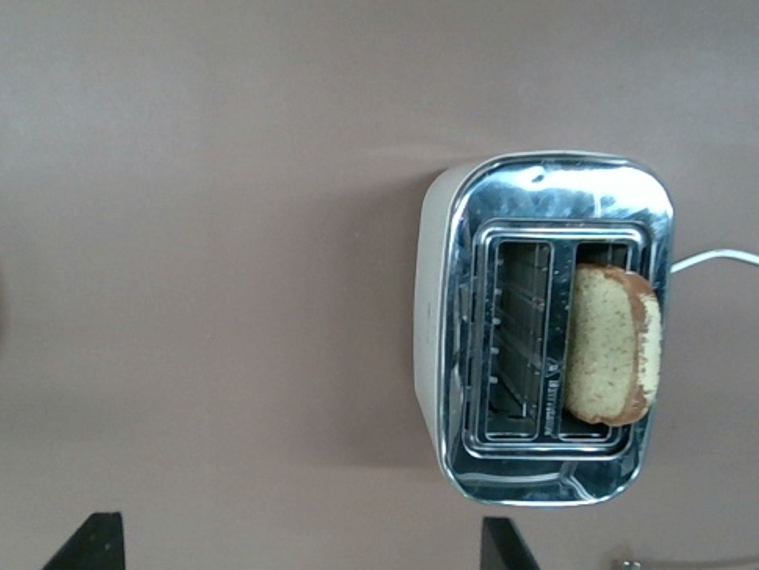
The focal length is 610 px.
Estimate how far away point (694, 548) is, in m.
0.64
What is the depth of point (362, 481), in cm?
62.6
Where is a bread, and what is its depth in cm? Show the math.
Position in the image: (614, 339)
Edges: (607, 423), (621, 270)
Size in the image = √((621 − 607)² + (423 − 270)²) = 154 px
Real size ≈ 10.0 cm
Depth = focal length × real size / size in the image = 610 × 10.0 / 154 = 39.6 cm
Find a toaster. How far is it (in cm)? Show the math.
Position in the image: (509, 221)
Edges: (529, 504), (550, 152)
Size in the image = √((550 − 529)² + (504 − 152)²) = 353 px
Real size ≈ 24.5 cm
Depth = focal length × real size / size in the image = 610 × 24.5 / 353 = 42.3 cm
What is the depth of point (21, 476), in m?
0.62
